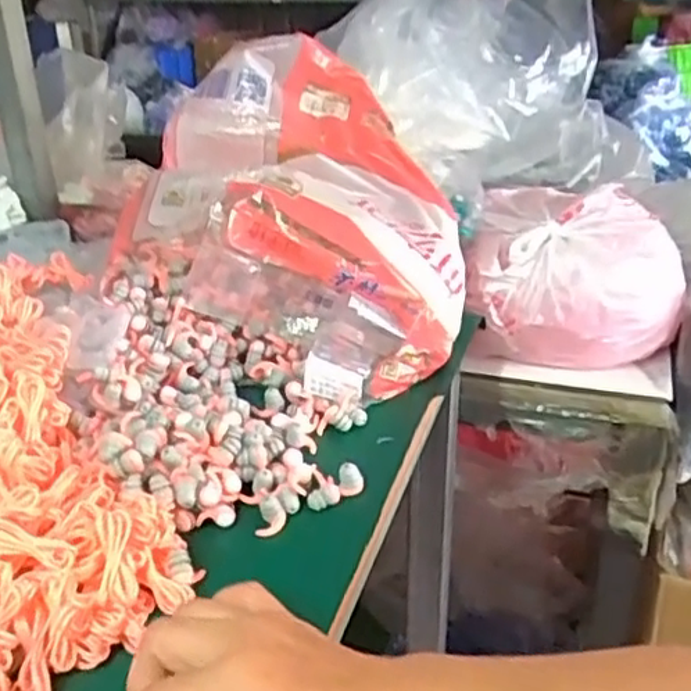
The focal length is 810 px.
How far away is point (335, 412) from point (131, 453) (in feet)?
0.515

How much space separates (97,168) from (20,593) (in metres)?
0.586

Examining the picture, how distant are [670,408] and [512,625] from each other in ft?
2.022

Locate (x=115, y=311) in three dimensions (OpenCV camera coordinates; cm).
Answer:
(-16.8, -2.5, 58.3)

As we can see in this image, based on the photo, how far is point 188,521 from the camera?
0.477m

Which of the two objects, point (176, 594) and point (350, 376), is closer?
point (176, 594)

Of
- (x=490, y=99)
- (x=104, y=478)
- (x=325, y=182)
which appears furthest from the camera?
(x=490, y=99)

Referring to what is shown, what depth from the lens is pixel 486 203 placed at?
85.7cm

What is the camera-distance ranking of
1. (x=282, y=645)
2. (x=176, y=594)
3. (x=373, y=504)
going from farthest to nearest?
(x=373, y=504) > (x=176, y=594) > (x=282, y=645)

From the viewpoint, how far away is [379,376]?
60.1 cm

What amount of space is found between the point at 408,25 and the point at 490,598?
836 mm

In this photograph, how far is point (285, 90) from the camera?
70.2cm

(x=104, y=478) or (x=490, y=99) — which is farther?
(x=490, y=99)

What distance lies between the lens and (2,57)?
0.766 meters

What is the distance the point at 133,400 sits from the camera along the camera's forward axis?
0.545 m

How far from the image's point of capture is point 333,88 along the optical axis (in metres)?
0.714

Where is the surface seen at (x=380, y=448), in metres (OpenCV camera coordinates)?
(0.024, 0.071, 0.556)

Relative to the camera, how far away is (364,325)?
56.9cm

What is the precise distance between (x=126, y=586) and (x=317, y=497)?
131mm

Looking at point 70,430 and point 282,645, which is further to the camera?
point 70,430

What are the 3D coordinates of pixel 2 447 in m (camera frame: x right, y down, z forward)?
(-0.182, 0.054, 0.421)

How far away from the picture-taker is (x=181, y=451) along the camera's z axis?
1.610 feet

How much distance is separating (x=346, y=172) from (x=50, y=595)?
1.423ft
